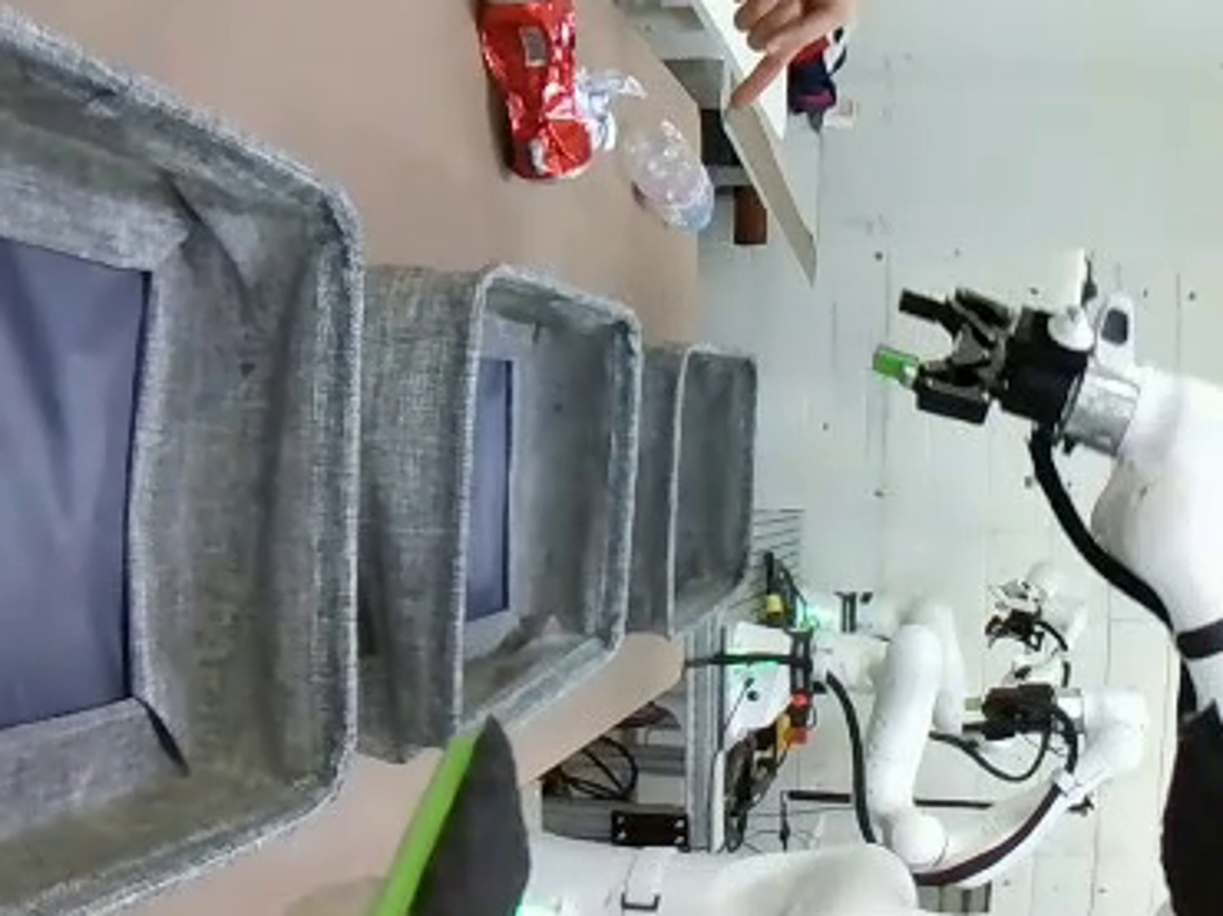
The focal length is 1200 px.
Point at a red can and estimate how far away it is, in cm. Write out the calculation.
Pixel: (527, 14)
Endpoints: (496, 83), (578, 72)
Size in pixels = √((578 − 496)² + (83 − 72)²) = 83 px
Actual size ≈ 5.1 cm
Depth = focal length × actual size ÷ size in pixels = 1200 × 5.1 ÷ 83 = 73.7 cm
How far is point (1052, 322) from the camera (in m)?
0.944
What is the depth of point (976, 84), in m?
3.471
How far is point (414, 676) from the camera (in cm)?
48.7
